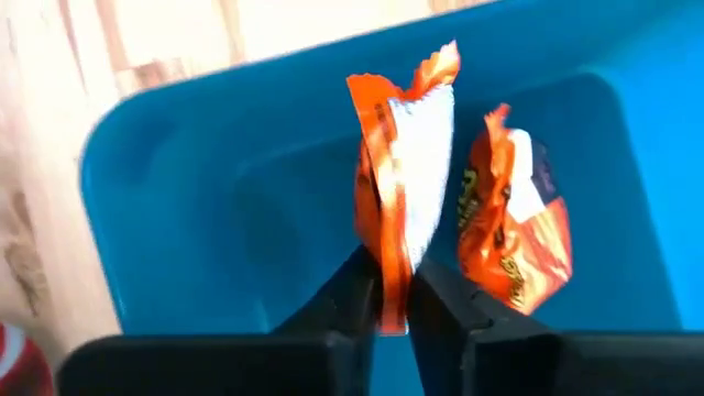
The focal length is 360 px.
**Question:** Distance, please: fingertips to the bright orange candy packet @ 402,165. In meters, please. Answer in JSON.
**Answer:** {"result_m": 0.040}

